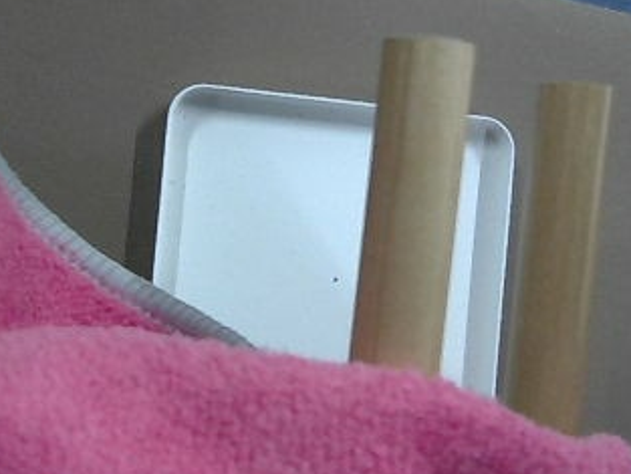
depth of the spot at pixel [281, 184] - 28.2 cm
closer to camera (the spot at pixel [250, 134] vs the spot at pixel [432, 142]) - The spot at pixel [432, 142]
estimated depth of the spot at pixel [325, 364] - 14.3 cm
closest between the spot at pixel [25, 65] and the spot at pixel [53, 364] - The spot at pixel [53, 364]
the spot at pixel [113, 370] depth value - 14.0 cm
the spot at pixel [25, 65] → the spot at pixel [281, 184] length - 8.1 cm
